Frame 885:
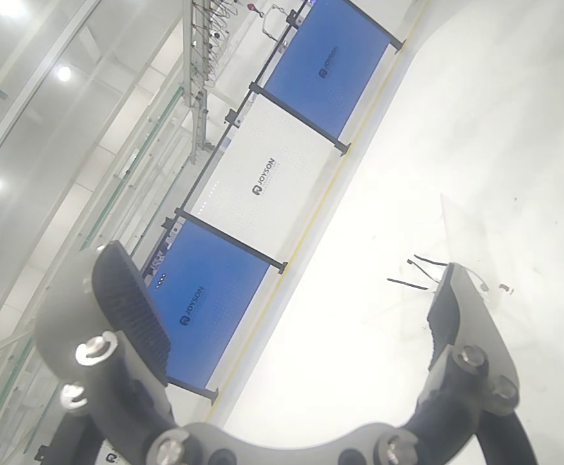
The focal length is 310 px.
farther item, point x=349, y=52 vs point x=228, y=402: Point x=349, y=52
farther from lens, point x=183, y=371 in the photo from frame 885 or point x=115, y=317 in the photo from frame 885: Point x=183, y=371 in the photo from frame 885
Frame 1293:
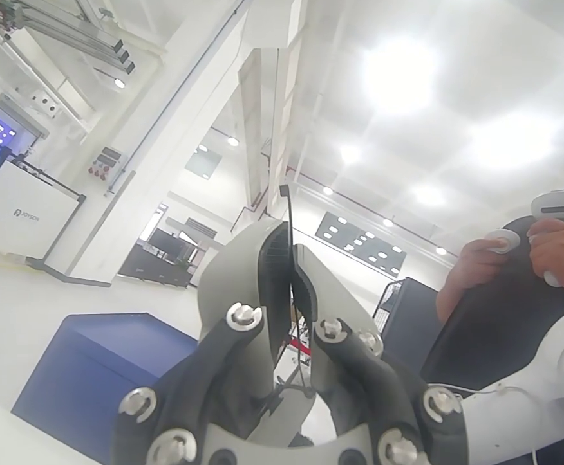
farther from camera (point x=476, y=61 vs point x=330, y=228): Point x=330, y=228
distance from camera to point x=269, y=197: 10.38 m
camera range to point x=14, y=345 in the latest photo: 1.95 m
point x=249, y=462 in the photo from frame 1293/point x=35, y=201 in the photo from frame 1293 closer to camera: Point x=249, y=462 in the photo from frame 1293
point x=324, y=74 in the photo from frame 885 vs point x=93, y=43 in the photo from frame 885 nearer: Point x=324, y=74 in the photo from frame 885
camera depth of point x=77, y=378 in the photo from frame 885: 0.07 m
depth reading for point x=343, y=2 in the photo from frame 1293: 6.31 m
